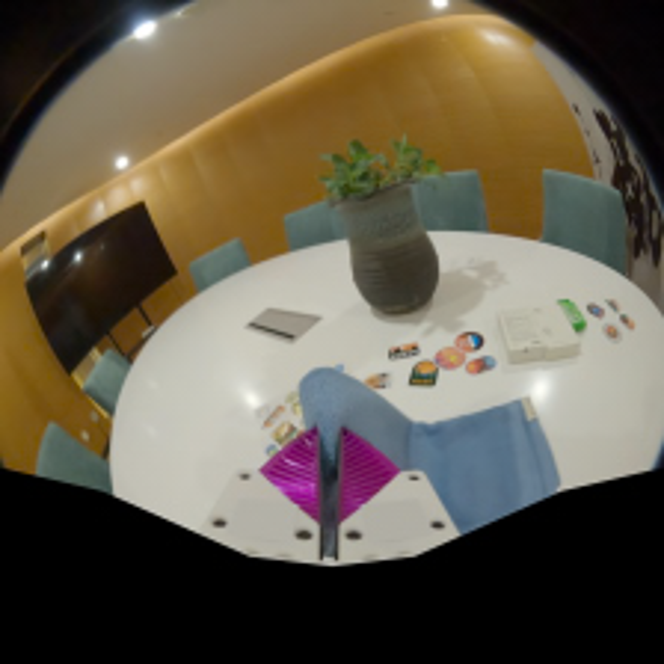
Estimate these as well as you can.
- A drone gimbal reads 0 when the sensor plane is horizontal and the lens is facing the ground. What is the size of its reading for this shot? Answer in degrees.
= 60
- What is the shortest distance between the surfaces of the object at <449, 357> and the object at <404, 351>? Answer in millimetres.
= 46
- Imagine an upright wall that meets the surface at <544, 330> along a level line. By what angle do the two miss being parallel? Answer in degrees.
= 90
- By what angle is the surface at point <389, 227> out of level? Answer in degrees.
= 88
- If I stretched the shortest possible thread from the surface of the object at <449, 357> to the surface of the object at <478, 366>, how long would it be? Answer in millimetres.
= 14
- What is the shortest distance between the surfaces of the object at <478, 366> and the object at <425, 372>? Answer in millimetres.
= 51
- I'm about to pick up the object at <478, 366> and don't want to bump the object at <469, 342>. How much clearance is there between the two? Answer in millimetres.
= 24
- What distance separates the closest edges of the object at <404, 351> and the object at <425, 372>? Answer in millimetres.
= 33
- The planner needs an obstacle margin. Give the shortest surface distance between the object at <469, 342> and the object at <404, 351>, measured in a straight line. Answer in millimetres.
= 70
